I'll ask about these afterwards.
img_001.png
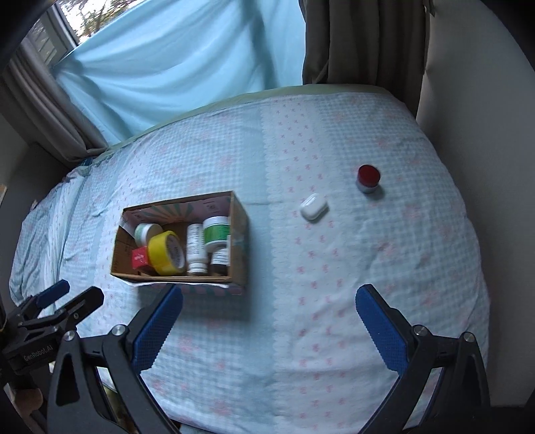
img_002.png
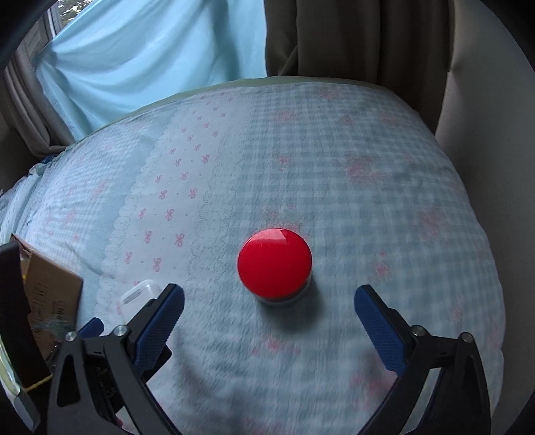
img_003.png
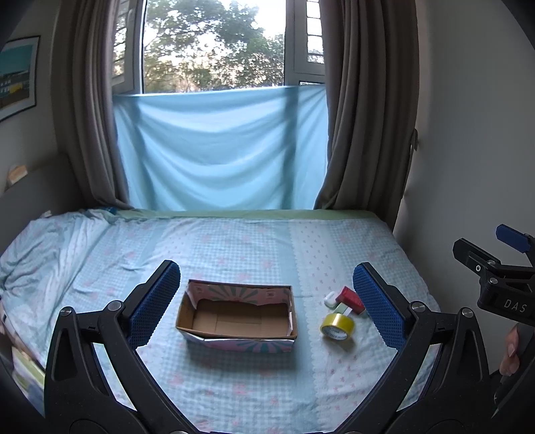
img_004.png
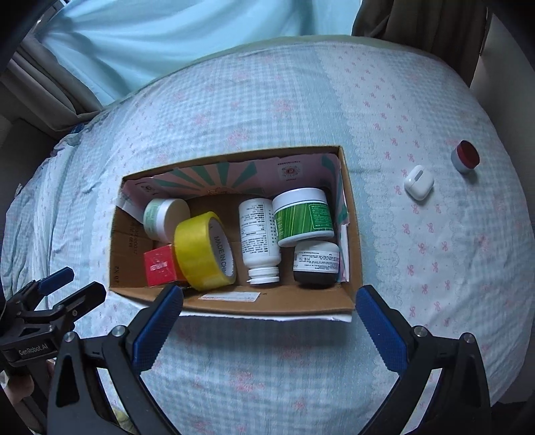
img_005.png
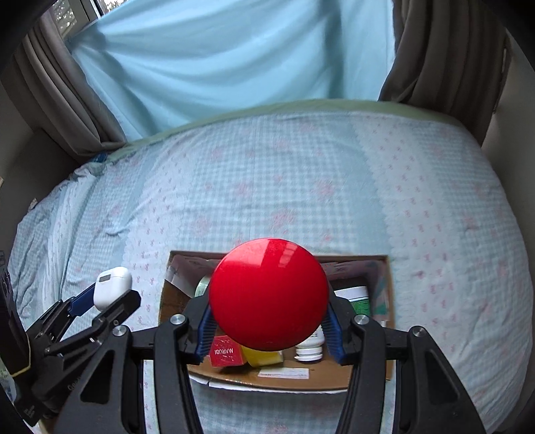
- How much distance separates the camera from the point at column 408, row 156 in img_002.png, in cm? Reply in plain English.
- It's roughly 22.3 centimetres from the lens.
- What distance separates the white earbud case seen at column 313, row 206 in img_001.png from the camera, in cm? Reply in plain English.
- Roughly 41.7 centimetres from the viewpoint.
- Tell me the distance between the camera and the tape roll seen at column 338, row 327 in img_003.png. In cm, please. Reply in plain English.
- Around 45.6 centimetres.
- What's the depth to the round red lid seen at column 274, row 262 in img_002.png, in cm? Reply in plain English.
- 14.2 centimetres, roughly.
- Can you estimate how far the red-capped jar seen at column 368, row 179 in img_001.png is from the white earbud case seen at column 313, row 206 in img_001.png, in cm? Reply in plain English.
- Straight line: 13.7 centimetres.
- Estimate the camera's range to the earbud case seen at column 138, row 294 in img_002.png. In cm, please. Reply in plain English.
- That's 16.6 centimetres.
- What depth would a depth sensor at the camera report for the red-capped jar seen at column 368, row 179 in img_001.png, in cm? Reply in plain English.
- The depth is 39.1 centimetres.
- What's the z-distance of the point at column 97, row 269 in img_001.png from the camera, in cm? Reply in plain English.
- About 49.6 centimetres from the camera.
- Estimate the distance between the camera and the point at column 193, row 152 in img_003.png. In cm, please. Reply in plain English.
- Estimated at 111.4 centimetres.
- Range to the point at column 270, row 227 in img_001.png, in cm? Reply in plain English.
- Somewhere near 43.8 centimetres.
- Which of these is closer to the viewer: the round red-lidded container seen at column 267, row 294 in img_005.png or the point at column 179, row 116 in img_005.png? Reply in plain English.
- Should be the round red-lidded container seen at column 267, row 294 in img_005.png.
